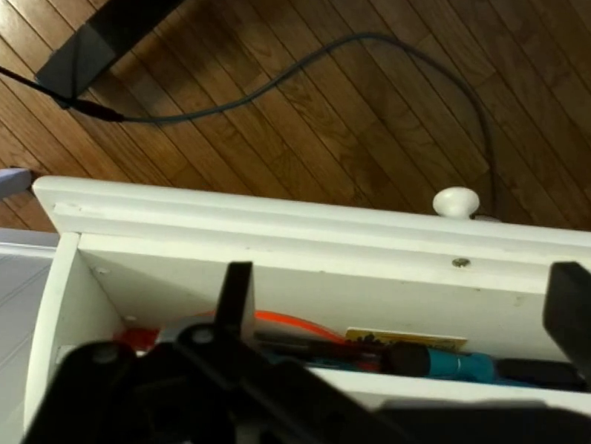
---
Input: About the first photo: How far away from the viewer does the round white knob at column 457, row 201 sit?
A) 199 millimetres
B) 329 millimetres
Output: B
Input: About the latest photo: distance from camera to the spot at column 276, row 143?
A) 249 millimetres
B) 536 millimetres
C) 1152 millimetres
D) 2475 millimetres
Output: C
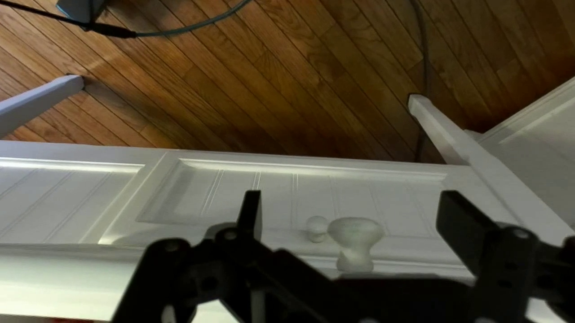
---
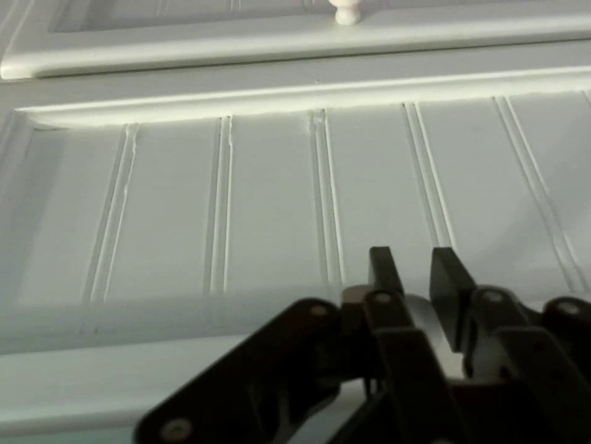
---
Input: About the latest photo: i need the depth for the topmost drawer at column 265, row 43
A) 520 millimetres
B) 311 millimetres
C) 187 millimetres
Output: B
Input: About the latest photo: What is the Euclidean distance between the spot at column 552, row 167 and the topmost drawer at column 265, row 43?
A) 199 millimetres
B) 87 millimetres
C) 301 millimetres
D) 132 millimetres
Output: A
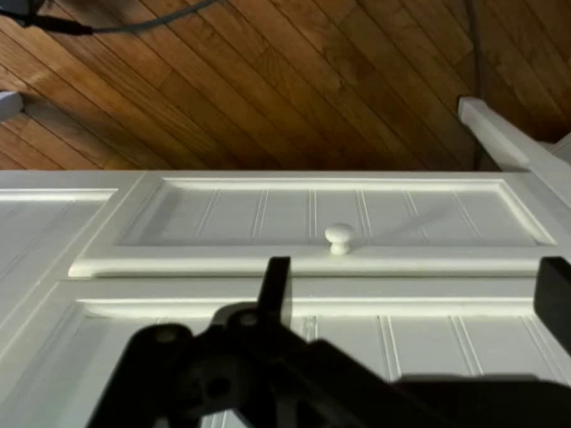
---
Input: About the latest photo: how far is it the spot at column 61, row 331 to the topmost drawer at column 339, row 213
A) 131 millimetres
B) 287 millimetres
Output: B
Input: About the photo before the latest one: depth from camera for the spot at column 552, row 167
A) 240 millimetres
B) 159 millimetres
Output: A
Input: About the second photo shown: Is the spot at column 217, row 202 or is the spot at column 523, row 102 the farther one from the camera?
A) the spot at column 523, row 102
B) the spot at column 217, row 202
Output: A
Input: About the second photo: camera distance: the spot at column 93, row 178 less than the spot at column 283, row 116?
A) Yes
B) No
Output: A
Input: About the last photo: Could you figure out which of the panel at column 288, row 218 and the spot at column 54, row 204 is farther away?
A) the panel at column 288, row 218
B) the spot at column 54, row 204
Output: B
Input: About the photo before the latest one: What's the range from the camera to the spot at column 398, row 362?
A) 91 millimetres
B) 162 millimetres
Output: A
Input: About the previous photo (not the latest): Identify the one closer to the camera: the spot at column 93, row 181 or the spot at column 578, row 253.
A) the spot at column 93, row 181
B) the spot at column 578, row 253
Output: B
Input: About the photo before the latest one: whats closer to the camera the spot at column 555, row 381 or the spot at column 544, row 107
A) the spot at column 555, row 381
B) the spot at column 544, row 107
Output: A
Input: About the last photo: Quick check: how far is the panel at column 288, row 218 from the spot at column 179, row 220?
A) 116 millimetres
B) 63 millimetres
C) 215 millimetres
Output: A
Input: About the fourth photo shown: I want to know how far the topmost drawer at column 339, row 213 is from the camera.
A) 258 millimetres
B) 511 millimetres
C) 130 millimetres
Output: B
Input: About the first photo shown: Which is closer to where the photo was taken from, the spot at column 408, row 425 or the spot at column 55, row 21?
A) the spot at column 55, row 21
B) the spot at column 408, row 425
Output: B
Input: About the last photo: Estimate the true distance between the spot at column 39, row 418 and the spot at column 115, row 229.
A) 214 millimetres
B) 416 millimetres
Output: A
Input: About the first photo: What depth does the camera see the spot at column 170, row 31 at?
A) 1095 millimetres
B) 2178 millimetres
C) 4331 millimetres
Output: A
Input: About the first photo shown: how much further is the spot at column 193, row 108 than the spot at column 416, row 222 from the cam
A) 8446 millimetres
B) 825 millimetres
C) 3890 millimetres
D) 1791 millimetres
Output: B
